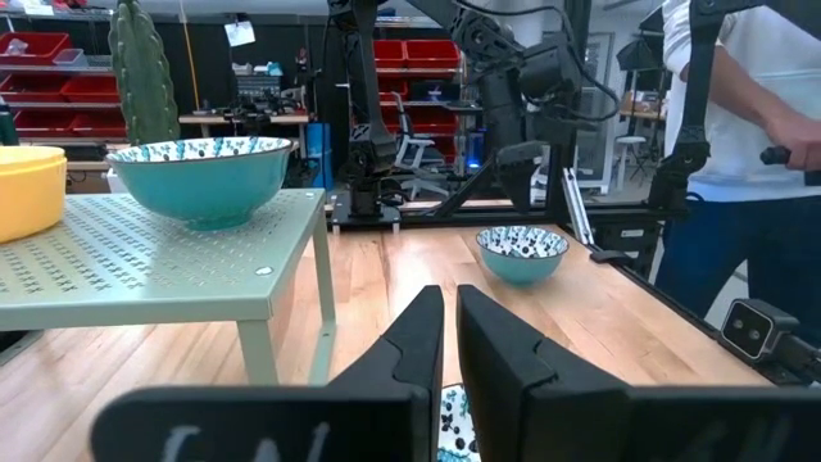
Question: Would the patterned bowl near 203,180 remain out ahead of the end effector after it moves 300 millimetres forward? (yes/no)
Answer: No

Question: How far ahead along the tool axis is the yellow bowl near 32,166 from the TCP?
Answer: Approx. 175 millimetres

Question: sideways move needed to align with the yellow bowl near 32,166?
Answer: Left: 265 millimetres

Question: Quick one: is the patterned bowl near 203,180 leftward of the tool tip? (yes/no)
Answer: Yes

